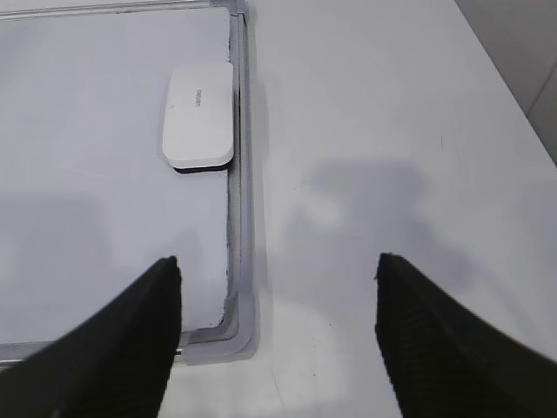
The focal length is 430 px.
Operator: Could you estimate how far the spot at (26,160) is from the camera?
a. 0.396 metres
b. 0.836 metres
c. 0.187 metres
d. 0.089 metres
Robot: a.
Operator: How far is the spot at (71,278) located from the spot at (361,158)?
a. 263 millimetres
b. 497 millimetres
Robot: a.
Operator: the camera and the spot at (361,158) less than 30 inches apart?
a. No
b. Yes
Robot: b.
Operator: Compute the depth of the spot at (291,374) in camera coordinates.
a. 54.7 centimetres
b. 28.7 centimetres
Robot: b.
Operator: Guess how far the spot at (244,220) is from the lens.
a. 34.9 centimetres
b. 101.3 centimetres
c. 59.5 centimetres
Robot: a.
